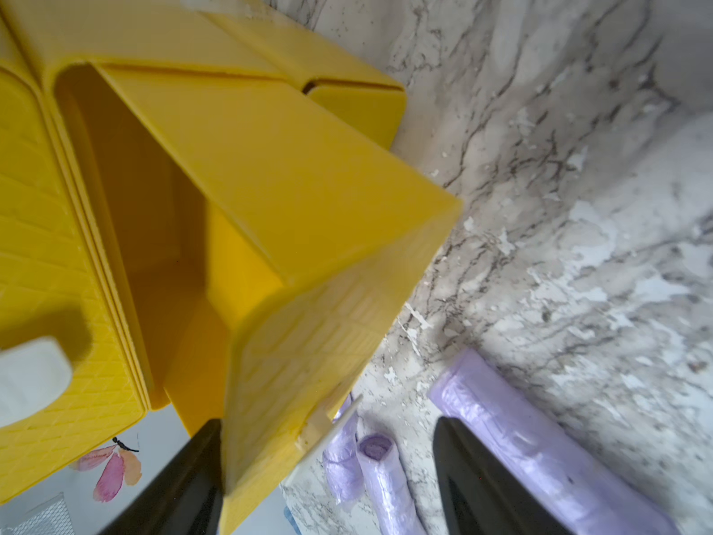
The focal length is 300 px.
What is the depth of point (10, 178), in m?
0.075
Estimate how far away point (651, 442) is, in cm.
13.0
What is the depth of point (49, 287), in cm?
9.8
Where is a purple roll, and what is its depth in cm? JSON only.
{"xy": [384, 475], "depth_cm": 24.4}
